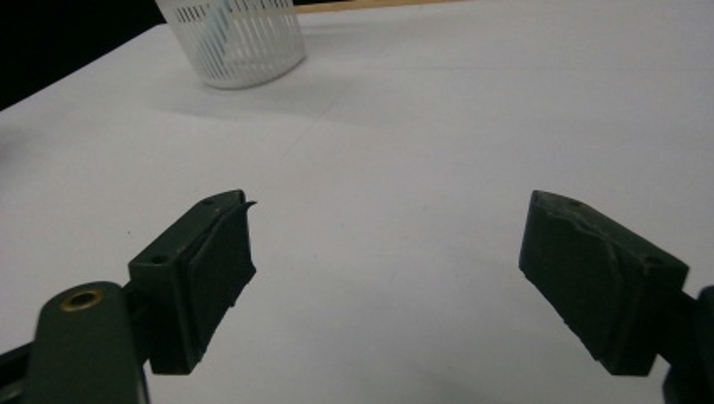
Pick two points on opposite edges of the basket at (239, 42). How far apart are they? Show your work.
Physical size ≈ 11.7 cm
Edges: (181, 44), (303, 44)
Size in the image = 303 − 181 = 122 px
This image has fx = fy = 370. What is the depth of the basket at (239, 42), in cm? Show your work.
Distance = focal length × physical size / size in the image = 370 × 11.7 / 122 = 35.5 cm
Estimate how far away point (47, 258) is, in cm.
23.7
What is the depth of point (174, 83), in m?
0.419
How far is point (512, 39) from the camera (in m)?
0.307
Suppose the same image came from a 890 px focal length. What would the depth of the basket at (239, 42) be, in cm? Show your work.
Distance = focal length × physical size / size in the image = 890 × 11.7 / 122 = 85.4 cm
